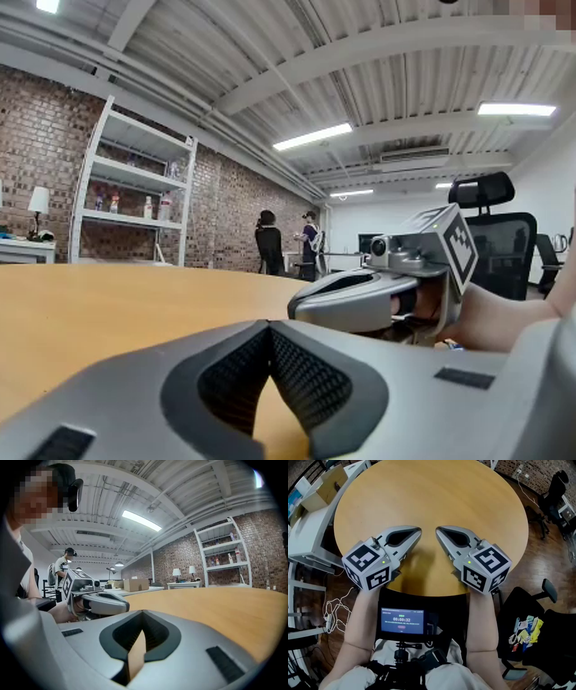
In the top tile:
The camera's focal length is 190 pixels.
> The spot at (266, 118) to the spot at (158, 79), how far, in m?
1.74 metres
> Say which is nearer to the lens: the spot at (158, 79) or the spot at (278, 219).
the spot at (158, 79)
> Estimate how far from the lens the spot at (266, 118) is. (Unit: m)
2.76 metres
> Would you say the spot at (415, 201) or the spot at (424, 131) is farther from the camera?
the spot at (415, 201)
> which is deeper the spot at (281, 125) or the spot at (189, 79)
the spot at (281, 125)
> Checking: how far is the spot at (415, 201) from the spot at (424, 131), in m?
2.22 metres
